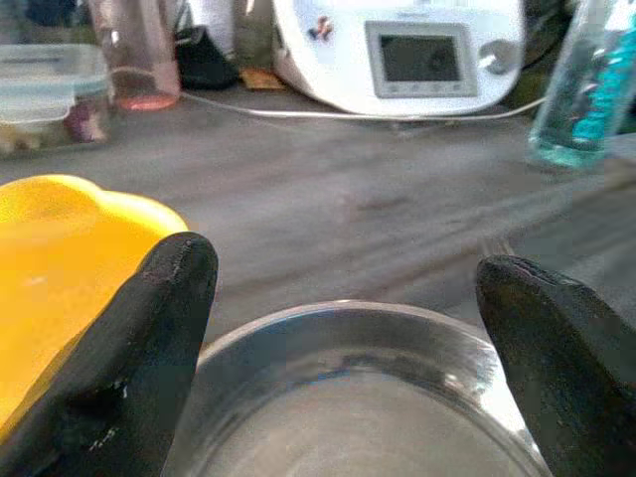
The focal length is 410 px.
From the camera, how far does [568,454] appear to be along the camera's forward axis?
0.068 metres

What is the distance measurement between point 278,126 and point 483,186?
0.688 ft

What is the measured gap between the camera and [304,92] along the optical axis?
1.489 feet

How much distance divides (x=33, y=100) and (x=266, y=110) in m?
0.222

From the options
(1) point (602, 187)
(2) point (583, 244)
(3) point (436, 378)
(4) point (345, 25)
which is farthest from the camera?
(4) point (345, 25)

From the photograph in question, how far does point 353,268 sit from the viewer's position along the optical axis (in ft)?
0.775

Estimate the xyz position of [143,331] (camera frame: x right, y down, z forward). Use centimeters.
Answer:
(-2.8, 1.5, 6.3)

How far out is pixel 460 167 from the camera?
365 millimetres

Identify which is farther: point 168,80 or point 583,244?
point 168,80

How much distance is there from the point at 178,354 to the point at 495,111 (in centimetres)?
51.3

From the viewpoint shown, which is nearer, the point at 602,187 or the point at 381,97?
the point at 602,187

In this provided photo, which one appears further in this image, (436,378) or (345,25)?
(345,25)

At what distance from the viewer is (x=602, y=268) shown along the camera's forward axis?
253mm

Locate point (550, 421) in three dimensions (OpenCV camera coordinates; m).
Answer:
(0.041, 0.033, 0.072)

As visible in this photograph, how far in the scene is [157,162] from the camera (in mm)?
333

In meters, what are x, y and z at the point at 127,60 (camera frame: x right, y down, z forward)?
(-0.201, -0.185, 0.414)

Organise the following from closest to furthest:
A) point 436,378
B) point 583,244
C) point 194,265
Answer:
point 194,265 → point 436,378 → point 583,244

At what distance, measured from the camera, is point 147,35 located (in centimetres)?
41.6

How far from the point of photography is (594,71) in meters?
0.332

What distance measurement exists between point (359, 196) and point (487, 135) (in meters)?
0.214

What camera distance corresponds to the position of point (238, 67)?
537 millimetres

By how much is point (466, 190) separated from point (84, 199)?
0.888 feet

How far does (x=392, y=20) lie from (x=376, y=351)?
1.247ft
